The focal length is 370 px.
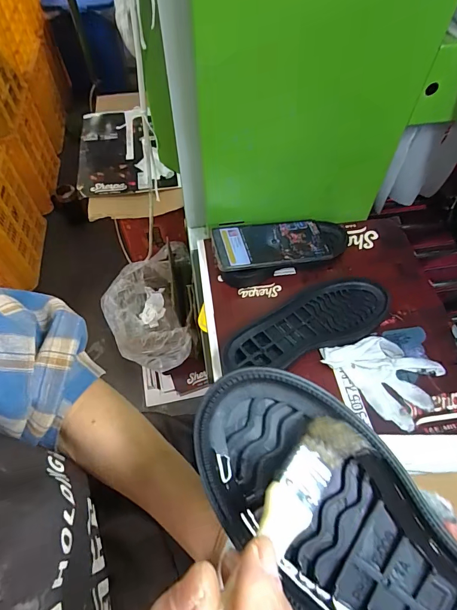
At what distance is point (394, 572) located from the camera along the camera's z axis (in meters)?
0.189

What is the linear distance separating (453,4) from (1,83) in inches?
65.12

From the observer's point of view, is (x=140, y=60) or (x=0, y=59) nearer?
(x=140, y=60)

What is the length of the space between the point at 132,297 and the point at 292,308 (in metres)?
0.833

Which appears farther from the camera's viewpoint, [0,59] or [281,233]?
[0,59]

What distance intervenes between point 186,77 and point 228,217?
0.250 m

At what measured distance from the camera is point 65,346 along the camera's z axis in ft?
0.949

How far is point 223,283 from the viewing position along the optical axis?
21.26 inches

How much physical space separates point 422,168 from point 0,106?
1.548 meters

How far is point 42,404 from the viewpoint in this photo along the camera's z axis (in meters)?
0.273

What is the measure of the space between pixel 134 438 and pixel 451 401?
378 millimetres

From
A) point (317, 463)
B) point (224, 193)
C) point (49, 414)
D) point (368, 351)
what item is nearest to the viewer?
point (317, 463)

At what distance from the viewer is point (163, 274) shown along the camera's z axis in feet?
4.437

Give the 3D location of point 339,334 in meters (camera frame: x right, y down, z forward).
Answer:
(0.147, 0.039, 0.485)

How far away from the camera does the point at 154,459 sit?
0.277m

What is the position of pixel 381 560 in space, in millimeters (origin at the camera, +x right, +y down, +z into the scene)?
(80, 133, 191)

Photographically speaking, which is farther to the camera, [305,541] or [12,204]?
[12,204]

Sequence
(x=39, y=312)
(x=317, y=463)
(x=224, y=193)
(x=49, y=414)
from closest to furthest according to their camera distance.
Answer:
(x=317, y=463) → (x=49, y=414) → (x=39, y=312) → (x=224, y=193)

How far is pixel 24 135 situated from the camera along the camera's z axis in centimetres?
155.4

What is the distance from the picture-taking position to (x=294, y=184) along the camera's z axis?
535 millimetres

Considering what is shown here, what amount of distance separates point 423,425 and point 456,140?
414 mm

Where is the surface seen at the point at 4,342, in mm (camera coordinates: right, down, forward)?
(-154, 26, 252)

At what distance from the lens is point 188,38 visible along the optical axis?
0.538 metres
